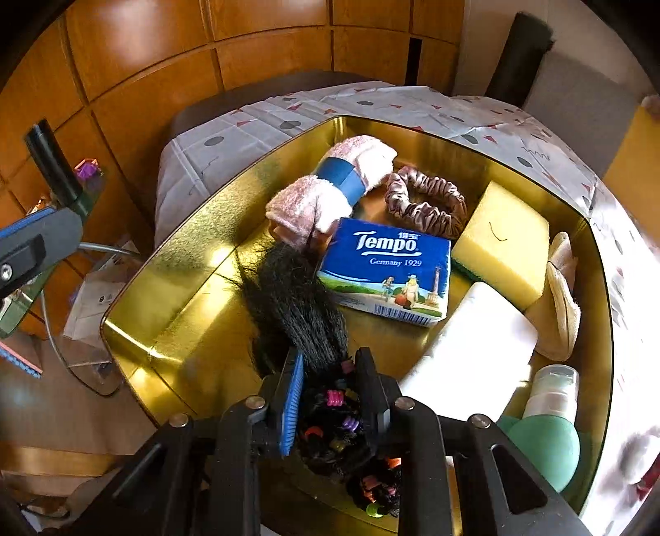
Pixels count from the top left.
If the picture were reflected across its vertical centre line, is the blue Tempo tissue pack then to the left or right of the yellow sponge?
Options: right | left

right

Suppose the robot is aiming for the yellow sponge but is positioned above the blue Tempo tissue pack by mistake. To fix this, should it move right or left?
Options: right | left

right

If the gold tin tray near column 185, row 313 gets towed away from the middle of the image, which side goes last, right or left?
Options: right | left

right

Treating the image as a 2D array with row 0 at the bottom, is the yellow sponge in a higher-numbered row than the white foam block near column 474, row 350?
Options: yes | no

yes

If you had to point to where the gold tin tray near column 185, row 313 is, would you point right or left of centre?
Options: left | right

left

